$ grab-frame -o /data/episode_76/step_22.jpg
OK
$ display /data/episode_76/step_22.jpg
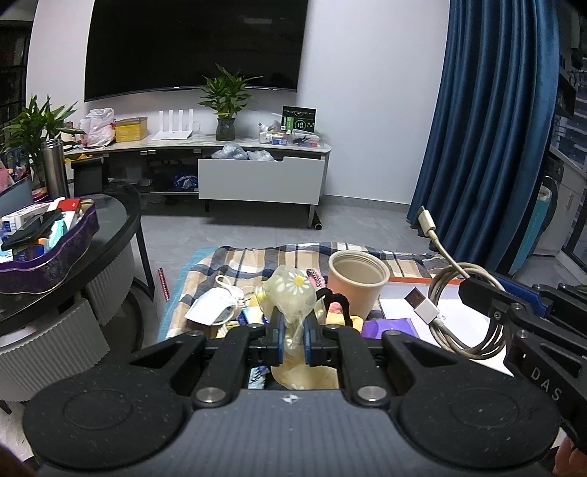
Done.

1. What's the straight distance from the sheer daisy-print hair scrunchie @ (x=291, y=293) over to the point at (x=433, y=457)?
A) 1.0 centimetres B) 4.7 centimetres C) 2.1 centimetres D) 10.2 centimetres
D
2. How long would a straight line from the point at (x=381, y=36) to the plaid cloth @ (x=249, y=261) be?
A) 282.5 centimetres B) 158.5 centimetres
B
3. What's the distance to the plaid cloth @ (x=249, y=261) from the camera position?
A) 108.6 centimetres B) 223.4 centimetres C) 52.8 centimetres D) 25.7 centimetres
C
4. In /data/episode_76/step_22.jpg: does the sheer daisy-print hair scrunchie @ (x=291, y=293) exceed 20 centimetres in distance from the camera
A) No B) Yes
A
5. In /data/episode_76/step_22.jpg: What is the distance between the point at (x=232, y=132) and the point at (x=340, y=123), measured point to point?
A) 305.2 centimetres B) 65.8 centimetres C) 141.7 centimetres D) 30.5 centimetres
B
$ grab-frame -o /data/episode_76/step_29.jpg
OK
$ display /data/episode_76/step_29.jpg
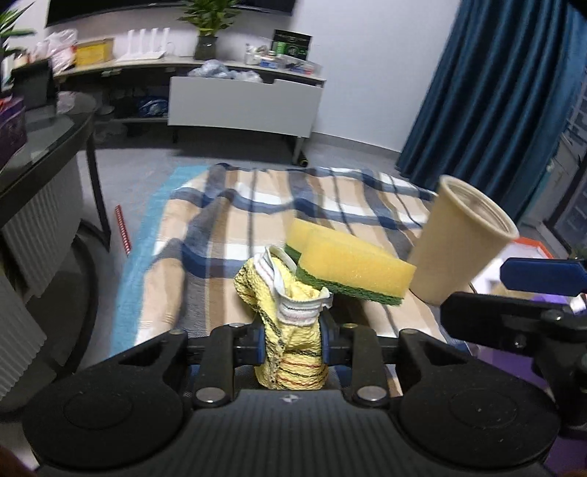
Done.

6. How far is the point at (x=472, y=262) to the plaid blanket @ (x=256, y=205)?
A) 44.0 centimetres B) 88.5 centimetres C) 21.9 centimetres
C
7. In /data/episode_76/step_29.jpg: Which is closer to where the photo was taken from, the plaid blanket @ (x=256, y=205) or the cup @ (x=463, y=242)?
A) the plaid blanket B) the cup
B
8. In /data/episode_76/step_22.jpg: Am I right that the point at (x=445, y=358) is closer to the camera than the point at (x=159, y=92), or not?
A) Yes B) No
A
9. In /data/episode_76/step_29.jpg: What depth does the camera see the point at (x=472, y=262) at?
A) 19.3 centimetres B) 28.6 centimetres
A
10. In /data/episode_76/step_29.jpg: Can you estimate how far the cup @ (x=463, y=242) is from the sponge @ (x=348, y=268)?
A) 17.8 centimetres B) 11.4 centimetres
B
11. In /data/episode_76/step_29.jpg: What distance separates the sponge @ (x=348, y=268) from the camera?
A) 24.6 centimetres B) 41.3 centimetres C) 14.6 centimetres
C
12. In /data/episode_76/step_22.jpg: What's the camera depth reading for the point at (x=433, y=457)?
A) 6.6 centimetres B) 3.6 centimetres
B
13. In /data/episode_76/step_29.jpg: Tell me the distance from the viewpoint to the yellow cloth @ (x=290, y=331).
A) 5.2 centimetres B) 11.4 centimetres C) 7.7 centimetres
B
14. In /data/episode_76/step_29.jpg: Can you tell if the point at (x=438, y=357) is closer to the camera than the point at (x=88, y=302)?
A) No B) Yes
B
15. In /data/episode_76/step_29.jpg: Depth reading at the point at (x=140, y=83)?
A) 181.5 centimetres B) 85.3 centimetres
B
